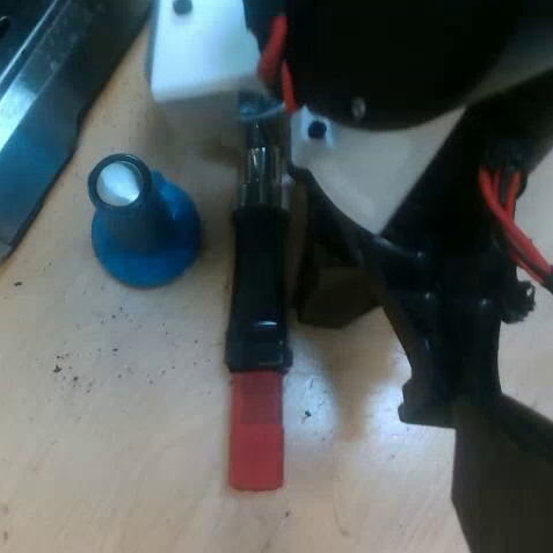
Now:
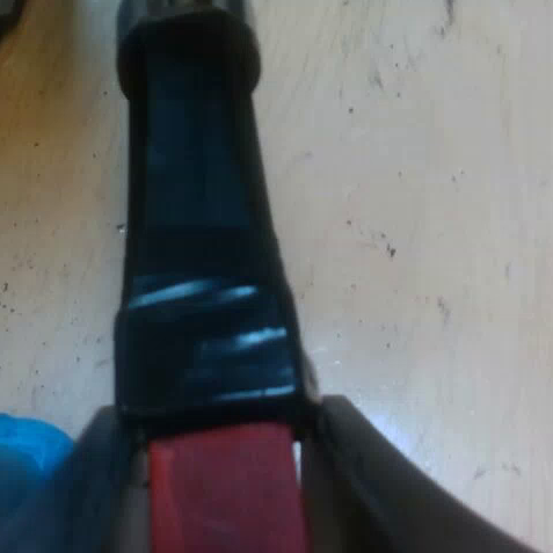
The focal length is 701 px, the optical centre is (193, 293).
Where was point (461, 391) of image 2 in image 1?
hidden
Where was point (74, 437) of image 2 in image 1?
[198, 208]
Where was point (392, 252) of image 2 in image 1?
hidden
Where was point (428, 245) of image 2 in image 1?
hidden
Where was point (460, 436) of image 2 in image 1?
hidden
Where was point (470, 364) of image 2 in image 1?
hidden
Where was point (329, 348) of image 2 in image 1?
hidden
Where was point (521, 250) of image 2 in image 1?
out of view
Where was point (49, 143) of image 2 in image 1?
out of view
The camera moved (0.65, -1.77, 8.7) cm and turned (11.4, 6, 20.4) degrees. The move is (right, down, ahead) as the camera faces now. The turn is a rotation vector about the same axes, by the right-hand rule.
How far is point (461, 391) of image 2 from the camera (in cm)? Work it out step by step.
In image 1: hidden, so can't triangulate
Depth by eye ≈ 23.2 cm
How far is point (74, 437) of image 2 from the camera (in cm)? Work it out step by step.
In image 1: (198, 208)
Lens distortion: small
With the camera's turn undone = (198, 208) rotated by (-11.4, -6, -20.4) degrees = (120, 362)
Shift in y = 362 − 437 = -75 px
Pixels from centre = 362 − 293 = 69 px
Depth = (focal length × move down − pixels from centre × move ahead) ÷ shift = (701 × (-1.77) − 69 × 8.7) ÷ (-75) = (-1240.77 − 600.3) ÷ (-75) = -1841.07 ÷ (-75) = 24.5 cm
